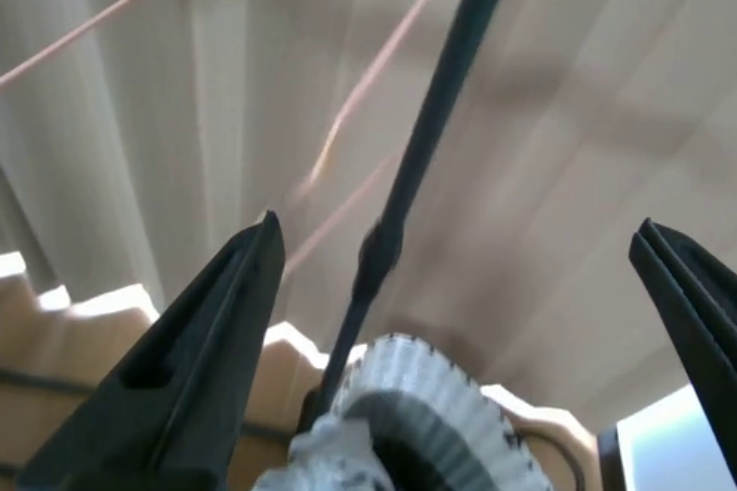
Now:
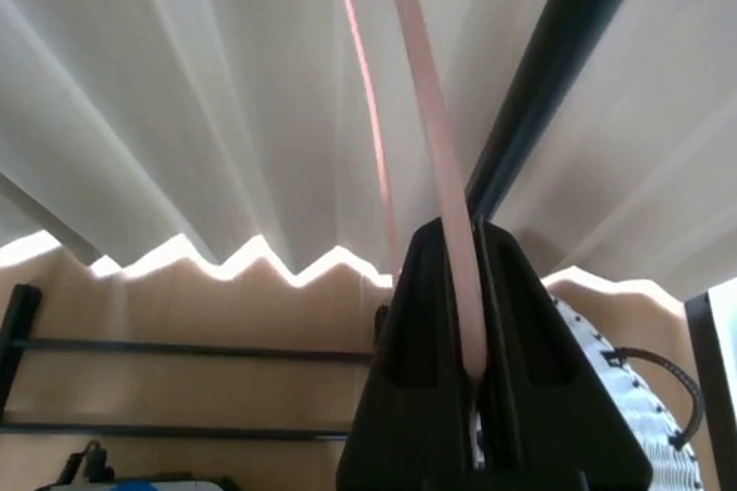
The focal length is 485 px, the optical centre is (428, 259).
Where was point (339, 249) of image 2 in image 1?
[285, 324]
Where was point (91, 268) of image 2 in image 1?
[39, 299]
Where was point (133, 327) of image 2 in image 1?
[60, 365]
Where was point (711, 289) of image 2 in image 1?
[618, 422]
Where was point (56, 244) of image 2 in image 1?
[17, 270]
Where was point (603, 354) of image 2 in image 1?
[504, 433]
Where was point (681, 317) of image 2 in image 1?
[593, 451]
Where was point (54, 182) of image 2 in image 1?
[46, 205]
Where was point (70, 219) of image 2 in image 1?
[43, 244]
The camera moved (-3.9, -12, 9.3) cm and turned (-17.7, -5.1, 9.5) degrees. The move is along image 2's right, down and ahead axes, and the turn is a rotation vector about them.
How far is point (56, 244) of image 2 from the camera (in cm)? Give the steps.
In image 1: (17, 270)
Lens distortion: too large to triangulate
Estimated depth: about 94.1 cm
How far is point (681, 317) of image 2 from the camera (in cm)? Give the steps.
In image 1: (593, 451)
Lens distortion: small
Without the rotation = (593, 451) rotated by (17.7, 5.1, -9.5) degrees = (648, 265)
Parallax in y = 265 - 317 = -52 px
Pixels from centre = 265 - 259 = 6 px
Depth = (focal length * move down - pixels from centre * move ahead) / parallax = (485 * (-12) - 6 * 9.3) / (-52) = (-5820 - 55.8) / (-52) = -5875.8 / (-52) = 113.0 cm
